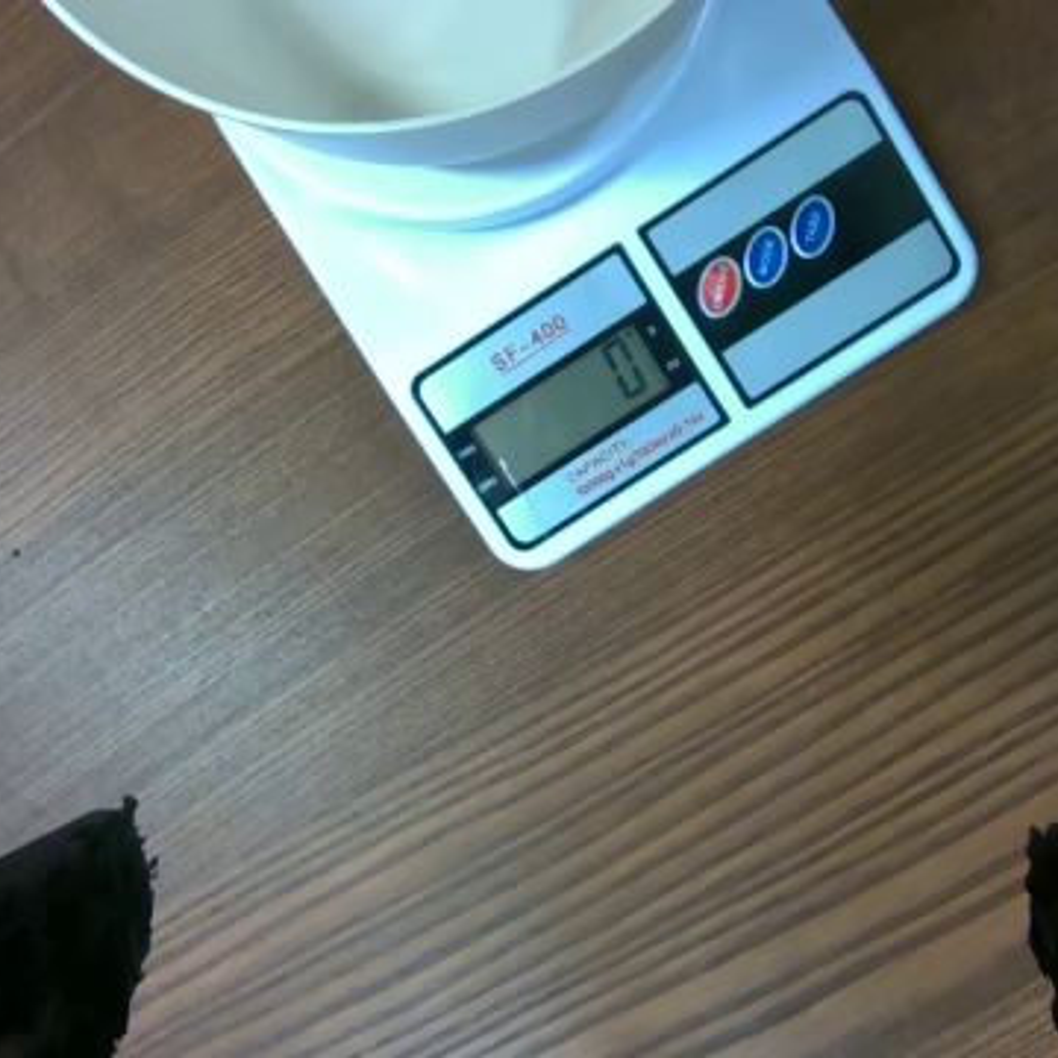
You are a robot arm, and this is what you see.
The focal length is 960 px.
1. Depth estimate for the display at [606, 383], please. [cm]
25.5 cm
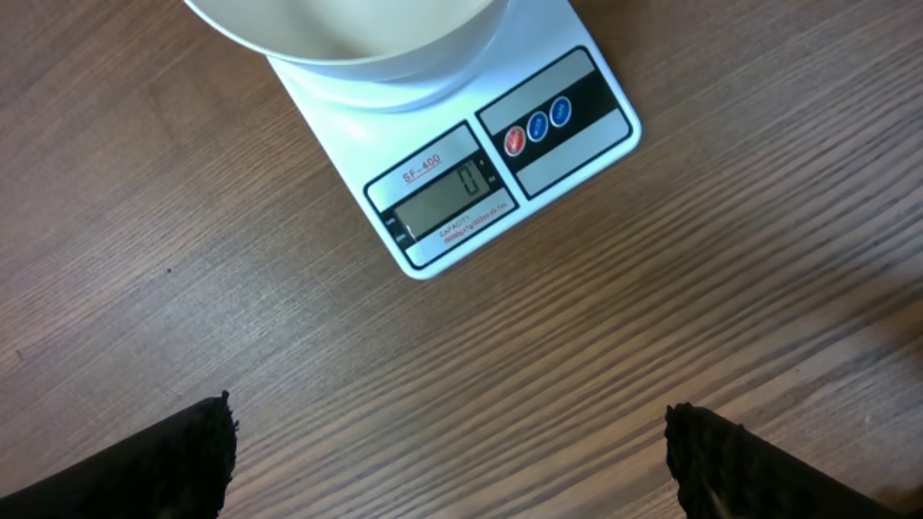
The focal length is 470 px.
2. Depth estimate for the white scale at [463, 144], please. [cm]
25.2 cm
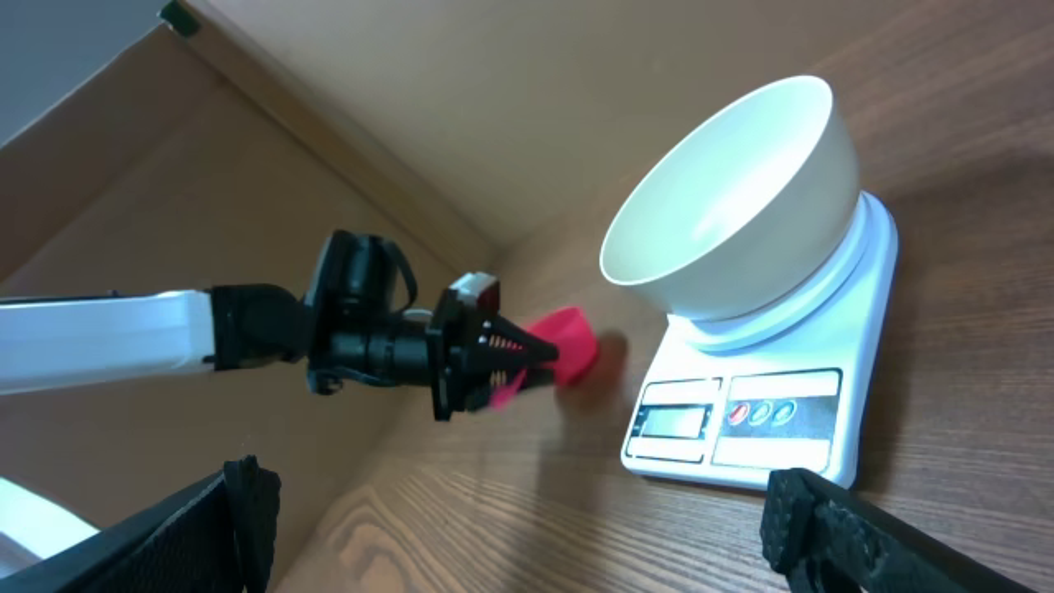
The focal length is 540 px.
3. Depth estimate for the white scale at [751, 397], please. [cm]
29.7 cm
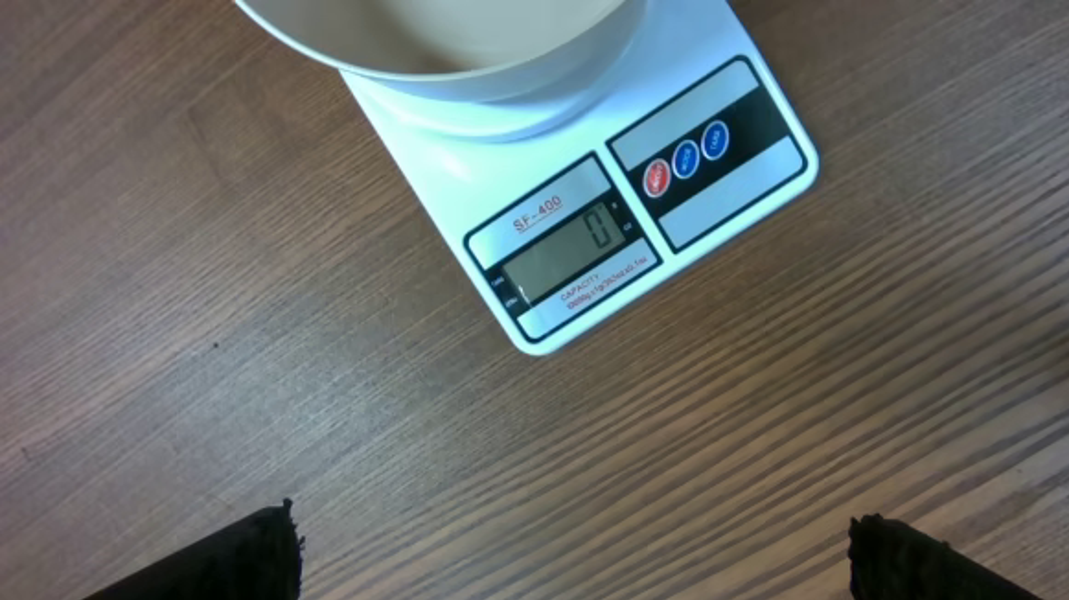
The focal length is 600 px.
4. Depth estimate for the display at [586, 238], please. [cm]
25.5 cm
